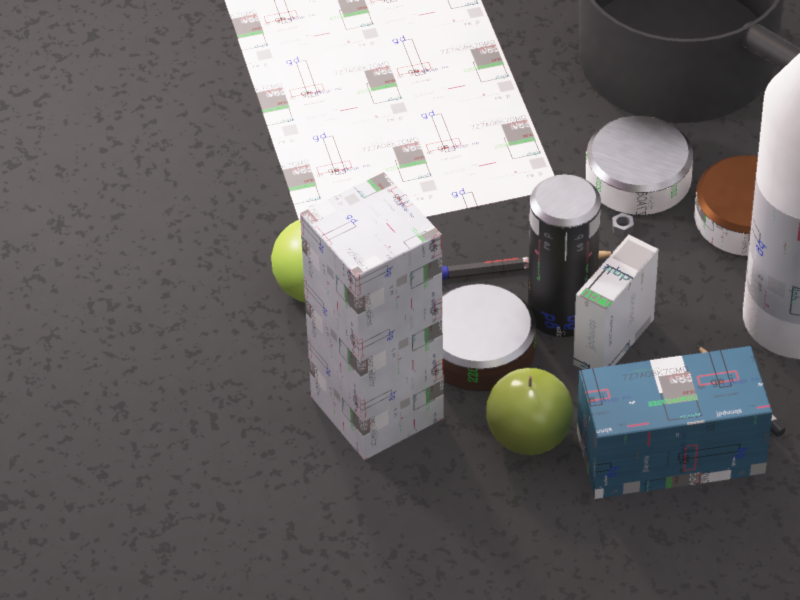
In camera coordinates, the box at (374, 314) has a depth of 218 centimetres.
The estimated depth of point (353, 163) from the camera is 250 centimetres.
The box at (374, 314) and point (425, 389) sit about 12 centimetres from each other.
